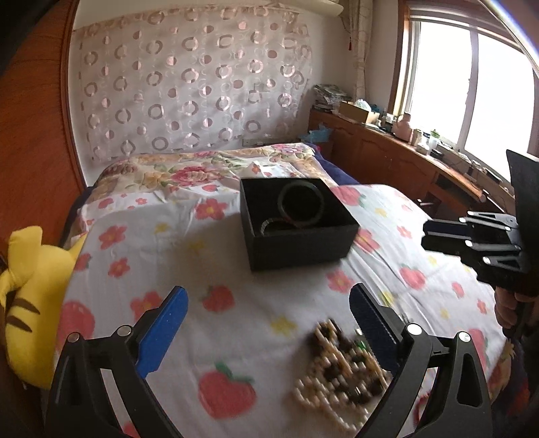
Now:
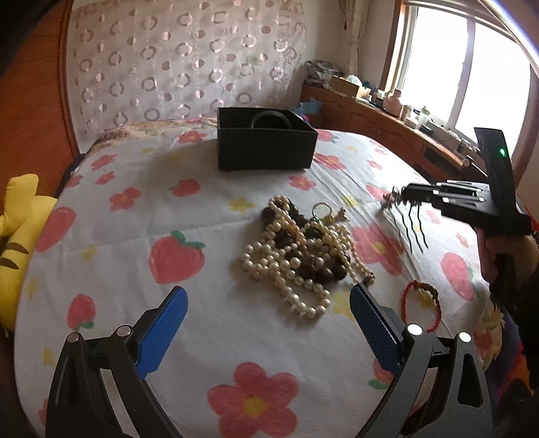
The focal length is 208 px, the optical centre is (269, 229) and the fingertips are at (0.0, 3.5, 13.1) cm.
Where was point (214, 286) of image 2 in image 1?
[270, 420]
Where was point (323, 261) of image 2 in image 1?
[365, 386]
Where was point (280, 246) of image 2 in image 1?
[328, 377]
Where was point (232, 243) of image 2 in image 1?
[280, 376]
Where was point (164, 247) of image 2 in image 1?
[212, 384]
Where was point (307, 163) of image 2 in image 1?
[344, 254]
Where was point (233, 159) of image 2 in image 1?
[267, 261]
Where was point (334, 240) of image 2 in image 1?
[377, 367]
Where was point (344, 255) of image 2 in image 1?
[383, 379]
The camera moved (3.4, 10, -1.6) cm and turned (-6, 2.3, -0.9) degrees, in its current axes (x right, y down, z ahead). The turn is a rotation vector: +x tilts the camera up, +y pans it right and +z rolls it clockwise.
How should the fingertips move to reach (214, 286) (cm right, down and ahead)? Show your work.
Same point in image 1: (270, 420)
Lens distortion: too large to triangulate
Depth by eye: about 14.7 cm
Right of the camera: about -4.1 cm
Down from the camera: about 4.2 cm
Offset = (right, down, depth) - fingertips = (-4.1, 4.2, 14.7) - (0.0, 3.5, 13.1) = (-4.1, 0.7, 1.6) cm
Between the fingers? maybe
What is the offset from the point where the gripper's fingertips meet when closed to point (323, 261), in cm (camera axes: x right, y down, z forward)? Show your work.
Same point in image 1: (365, 386)
Lens distortion: too large to triangulate
Depth by eye: about 15.9 cm
Right of the camera: about 4.3 cm
Down from the camera: about 2.5 cm
Offset = (right, down, depth) - fingertips = (4.3, 2.5, 15.9) - (0.0, 3.5, 13.1) = (4.3, -1.0, 2.8) cm
Between the fingers? no
